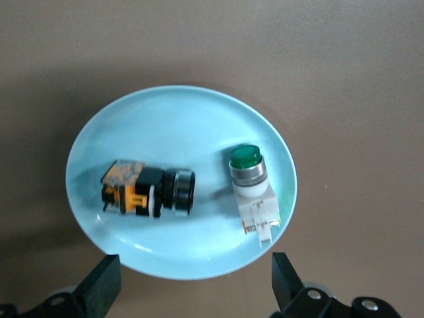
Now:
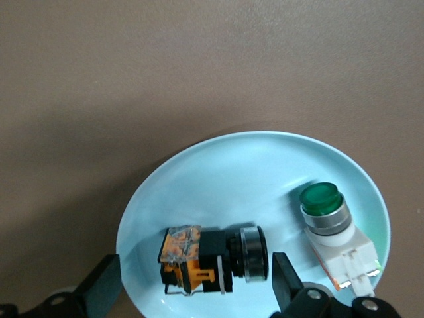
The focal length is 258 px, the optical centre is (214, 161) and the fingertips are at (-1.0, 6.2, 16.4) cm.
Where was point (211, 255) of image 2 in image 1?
[146, 184]
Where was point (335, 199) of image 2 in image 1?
[255, 157]
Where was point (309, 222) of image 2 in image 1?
[233, 174]
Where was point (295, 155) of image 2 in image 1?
[233, 117]
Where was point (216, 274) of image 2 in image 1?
[147, 200]
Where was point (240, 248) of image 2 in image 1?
[172, 185]
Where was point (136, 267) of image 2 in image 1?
[82, 188]
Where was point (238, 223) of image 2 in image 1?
[177, 167]
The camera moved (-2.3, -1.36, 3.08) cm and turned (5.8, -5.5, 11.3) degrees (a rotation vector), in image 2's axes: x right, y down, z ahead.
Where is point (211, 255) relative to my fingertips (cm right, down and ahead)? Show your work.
In image 1: (146, 184)
Lens distortion: small
With the camera's turn undone = (146, 184) rotated by (-5.8, 5.5, -11.3) degrees = (179, 220)
Parallax in y = 220 - 255 = -35 px
Pixels from centre = 220 - 161 = 59 px
Depth = (focal length * move down - pixels from centre * move ahead) / parallax = (258 * (-1.36) - 59 * 3.08) / (-35) = (-350.88 - 181.72) / (-35) = -532.6 / (-35) = 15.2 cm
Right of the camera = (x - centre x) * depth / focal length = (211 - 214) * 15.2 / 258 = -0.2 cm
Down from the camera = (y - centre y) * depth / focal length = (255 - 161) * 15.2 / 258 = 5.5 cm
Offset = (right, down, depth) - fingertips = (-0.2, 5.5, 15.2) - (-1.0, 6.2, 16.4) = (0.8, -0.7, -1.2) cm
If I closed now, would that point be between the fingertips? yes
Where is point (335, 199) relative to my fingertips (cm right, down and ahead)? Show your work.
In image 1: (255, 157)
Lens distortion: small
With the camera's turn undone = (255, 157) rotated by (-5.8, 5.5, -11.3) degrees = (282, 173)
Parallax in x = 282 - 335 = -53 px
Pixels from centre = 282 - 214 = 68 px
Depth = (focal length * move right - pixels from centre * move ahead) / parallax = (258 * (-2.3) - 68 * 3.08) / (-53) = (-593.4 - 209.44) / (-53) = -802.84 / (-53) = 15.1 cm
Right of the camera = (x - centre x) * depth / focal length = (335 - 214) * 15.1 / 258 = 7.1 cm
Down from the camera = (y - centre y) * depth / focal length = (199 - 161) * 15.1 / 258 = 2.2 cm
Offset = (right, down, depth) - fingertips = (7.1, 2.2, 15.1) - (-1.0, 6.2, 16.4) = (8.1, -4.0, -1.3) cm
If I closed now, would that point be between the fingertips? no
